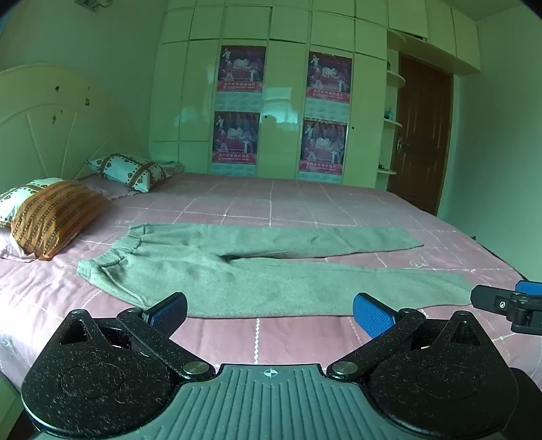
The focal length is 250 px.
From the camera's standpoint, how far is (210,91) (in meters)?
2.013

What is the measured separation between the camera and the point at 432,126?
8.110 feet

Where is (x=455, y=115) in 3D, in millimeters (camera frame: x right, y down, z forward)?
(2242, -1449, 2381)

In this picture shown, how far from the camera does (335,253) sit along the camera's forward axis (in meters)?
0.647

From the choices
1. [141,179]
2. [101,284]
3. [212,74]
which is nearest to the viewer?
[101,284]

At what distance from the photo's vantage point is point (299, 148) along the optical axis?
86.21 inches

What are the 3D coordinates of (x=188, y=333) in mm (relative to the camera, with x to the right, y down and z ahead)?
(-121, 142, 332)

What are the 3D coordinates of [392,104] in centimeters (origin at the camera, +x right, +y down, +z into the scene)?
(129.1, -140.2, 237.3)

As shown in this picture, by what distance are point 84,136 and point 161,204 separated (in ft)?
2.748

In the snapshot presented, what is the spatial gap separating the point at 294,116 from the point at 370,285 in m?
1.946

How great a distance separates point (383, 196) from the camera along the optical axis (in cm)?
150.2

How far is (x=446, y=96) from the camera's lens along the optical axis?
234.3cm

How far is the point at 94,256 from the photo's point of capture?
0.503 m

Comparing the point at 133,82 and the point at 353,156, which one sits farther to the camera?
the point at 353,156

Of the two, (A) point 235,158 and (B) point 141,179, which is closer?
(B) point 141,179

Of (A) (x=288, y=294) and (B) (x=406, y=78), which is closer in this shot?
(A) (x=288, y=294)

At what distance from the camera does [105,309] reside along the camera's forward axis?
34.3 centimetres

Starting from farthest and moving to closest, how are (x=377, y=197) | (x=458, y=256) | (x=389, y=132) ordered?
1. (x=389, y=132)
2. (x=377, y=197)
3. (x=458, y=256)

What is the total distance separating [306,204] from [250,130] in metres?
1.343

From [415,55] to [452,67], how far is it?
1.687 ft

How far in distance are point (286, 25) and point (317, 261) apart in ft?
7.503

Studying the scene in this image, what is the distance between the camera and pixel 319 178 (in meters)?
2.277

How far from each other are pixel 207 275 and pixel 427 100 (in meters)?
3.179
